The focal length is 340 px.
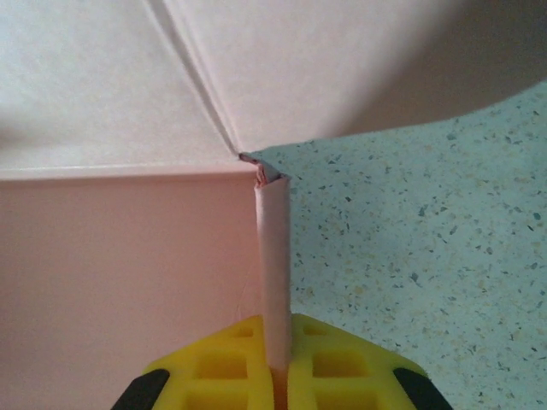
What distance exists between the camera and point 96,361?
12.0 centimetres

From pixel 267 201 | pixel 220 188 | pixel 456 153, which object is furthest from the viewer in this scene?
pixel 456 153

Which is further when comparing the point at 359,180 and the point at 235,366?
the point at 359,180

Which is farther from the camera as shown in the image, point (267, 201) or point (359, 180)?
point (359, 180)

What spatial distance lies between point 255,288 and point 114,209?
0.053 m

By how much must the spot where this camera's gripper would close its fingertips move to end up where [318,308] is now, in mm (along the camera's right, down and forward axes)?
(21, 17, 78)

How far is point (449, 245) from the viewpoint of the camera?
156mm

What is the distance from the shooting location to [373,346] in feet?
0.236

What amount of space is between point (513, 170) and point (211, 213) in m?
0.135

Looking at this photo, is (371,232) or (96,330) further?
(371,232)

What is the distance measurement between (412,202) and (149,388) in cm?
13.8

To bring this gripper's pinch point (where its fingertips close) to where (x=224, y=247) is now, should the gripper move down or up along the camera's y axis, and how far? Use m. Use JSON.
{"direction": "up", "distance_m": 0.022}

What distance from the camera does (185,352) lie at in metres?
0.070

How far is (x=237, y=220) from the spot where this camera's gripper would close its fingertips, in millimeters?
35

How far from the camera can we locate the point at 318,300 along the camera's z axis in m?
0.171

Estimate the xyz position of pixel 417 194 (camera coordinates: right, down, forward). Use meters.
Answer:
(0.068, -0.007, 0.158)

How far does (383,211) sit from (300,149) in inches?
2.01

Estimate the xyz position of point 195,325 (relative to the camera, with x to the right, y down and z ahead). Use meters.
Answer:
(-0.027, 0.039, 0.111)

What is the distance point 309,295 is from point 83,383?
10.3cm

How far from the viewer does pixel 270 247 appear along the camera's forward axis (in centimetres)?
6.5

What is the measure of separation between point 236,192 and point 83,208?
54 mm

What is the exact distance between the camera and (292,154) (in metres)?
0.170

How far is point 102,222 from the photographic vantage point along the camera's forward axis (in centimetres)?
11.2

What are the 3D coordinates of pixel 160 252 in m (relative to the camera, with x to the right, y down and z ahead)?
(-0.038, 0.014, 0.110)

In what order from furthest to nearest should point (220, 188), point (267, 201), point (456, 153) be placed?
point (456, 153) > point (220, 188) > point (267, 201)

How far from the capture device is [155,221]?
108 millimetres

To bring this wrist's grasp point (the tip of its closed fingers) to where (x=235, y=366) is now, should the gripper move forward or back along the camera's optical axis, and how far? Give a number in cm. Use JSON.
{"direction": "back", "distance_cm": 2.2}
